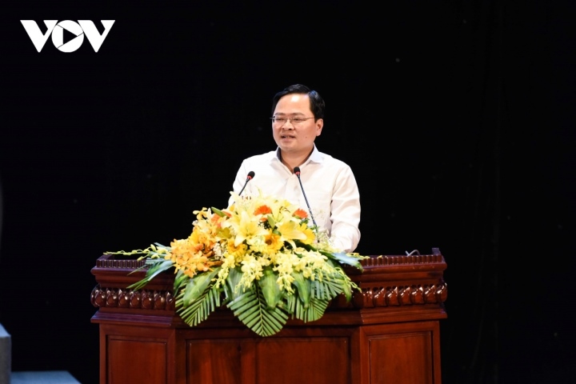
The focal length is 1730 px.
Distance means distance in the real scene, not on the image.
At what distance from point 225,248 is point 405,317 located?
60cm

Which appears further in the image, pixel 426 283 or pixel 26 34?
pixel 26 34

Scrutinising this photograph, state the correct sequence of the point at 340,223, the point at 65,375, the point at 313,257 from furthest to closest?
the point at 65,375 > the point at 340,223 > the point at 313,257

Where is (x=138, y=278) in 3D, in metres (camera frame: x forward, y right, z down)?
(4.98, -0.43, 0.25)

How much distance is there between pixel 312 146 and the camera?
739cm

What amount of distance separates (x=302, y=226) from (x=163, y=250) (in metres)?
0.50

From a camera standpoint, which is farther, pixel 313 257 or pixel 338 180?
pixel 338 180

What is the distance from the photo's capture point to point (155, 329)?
16.0 ft

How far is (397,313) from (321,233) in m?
0.41

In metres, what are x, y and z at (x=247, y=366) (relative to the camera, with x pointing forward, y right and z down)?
(4.84, -0.11, 0.49)

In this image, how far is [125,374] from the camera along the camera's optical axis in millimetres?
5020

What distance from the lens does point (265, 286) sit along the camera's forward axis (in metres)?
4.59

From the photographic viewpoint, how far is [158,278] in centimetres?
489

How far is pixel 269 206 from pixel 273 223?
12 cm

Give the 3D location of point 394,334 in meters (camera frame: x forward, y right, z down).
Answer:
(5.02, 0.31, 0.41)

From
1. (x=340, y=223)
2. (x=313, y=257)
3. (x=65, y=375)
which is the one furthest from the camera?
(x=65, y=375)

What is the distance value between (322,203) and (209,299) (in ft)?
8.67

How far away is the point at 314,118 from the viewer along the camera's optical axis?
23.6ft

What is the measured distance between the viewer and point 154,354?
4.90 meters

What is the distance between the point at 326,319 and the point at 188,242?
1.47 feet

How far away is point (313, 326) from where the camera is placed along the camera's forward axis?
16.0ft

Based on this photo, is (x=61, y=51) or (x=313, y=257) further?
(x=61, y=51)

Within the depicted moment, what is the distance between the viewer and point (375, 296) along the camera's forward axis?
16.1ft
